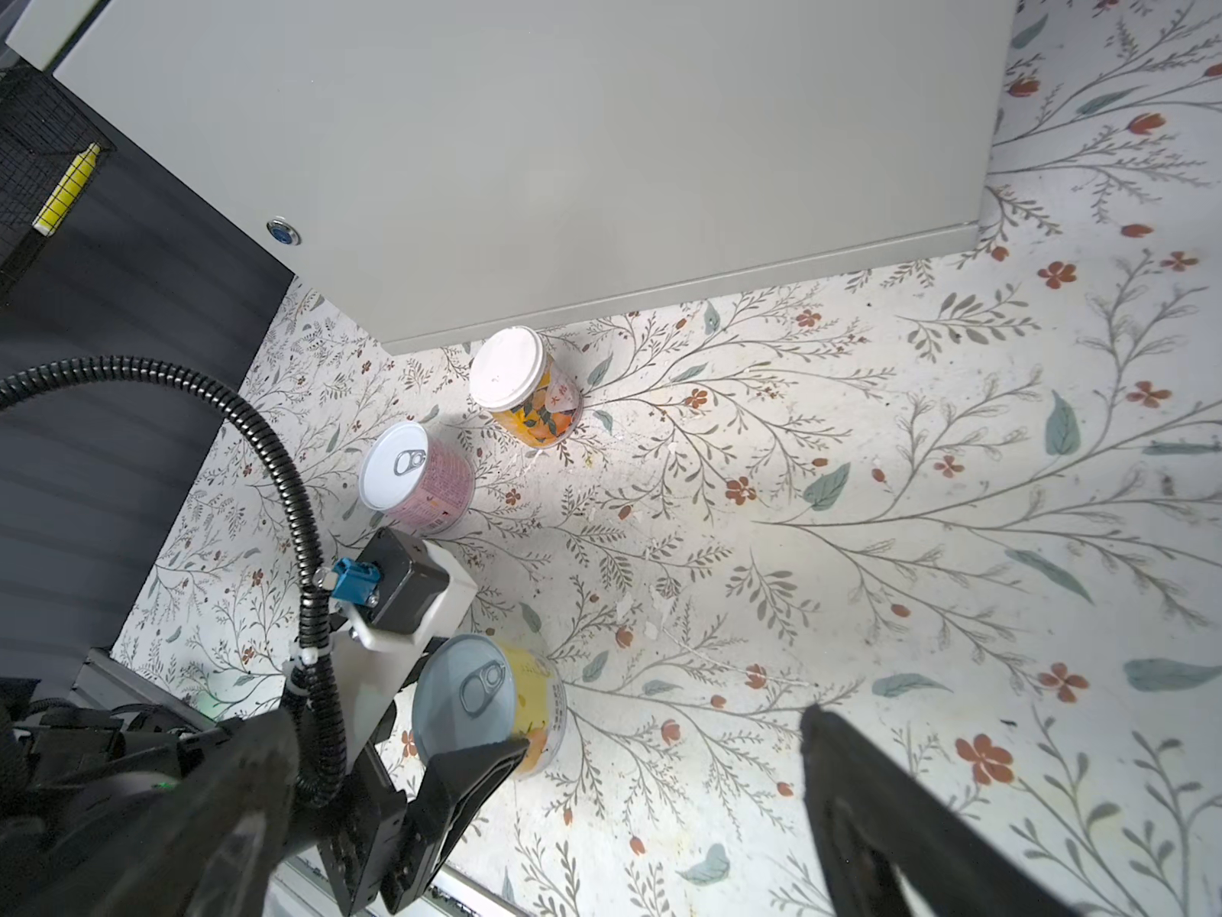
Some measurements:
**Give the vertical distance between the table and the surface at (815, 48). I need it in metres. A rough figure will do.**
About 0.15 m.

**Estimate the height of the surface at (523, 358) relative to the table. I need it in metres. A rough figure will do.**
About 0.07 m.

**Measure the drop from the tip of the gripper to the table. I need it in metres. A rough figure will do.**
About 0.23 m.

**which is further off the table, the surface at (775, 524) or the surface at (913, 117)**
The surface at (913, 117).

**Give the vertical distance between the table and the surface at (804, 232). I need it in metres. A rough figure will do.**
About 0.04 m.

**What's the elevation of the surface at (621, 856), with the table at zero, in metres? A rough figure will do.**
About 0.00 m.

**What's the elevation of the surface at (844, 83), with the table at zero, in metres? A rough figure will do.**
About 0.13 m.

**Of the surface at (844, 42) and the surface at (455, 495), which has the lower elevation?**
The surface at (455, 495).

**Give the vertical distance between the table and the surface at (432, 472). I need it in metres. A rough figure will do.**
About 0.05 m.

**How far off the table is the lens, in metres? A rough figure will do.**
About 0.32 m.

